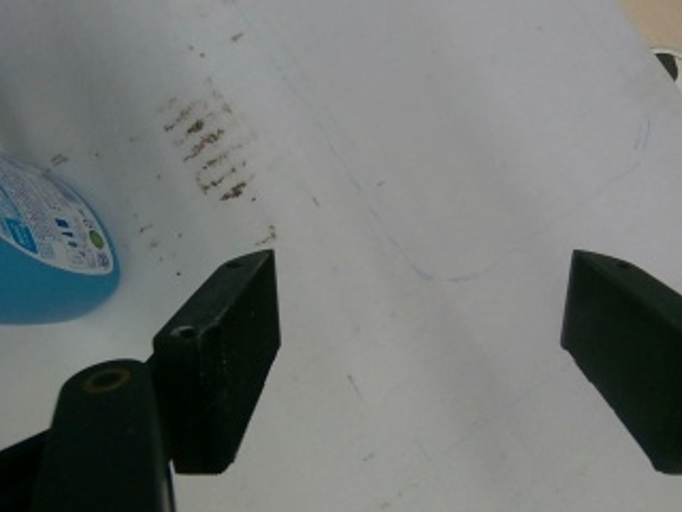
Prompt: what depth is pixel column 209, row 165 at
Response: 27.8 cm

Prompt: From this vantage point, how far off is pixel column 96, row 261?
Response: 24.9 cm

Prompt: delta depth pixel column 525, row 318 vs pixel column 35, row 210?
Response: 4.2 cm

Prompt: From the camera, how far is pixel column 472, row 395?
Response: 25.8 cm

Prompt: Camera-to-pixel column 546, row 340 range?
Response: 25.9 cm

